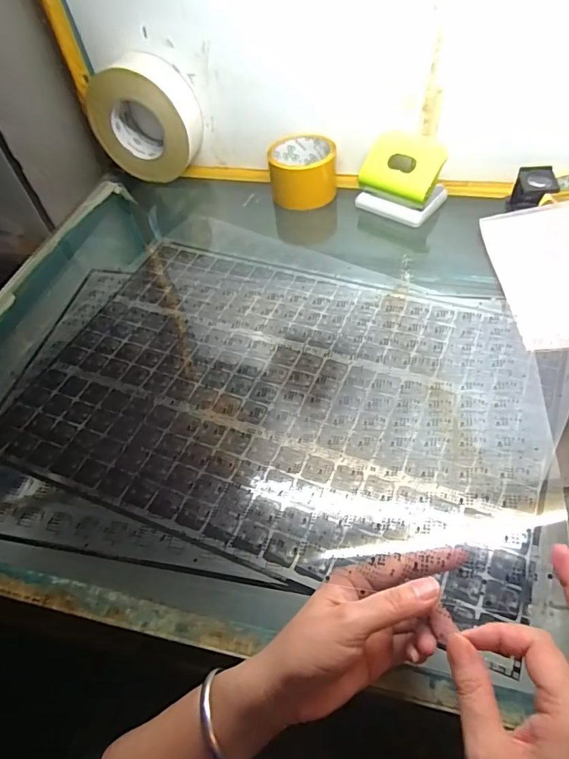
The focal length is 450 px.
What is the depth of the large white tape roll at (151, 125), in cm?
62.7
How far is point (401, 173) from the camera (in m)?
0.541
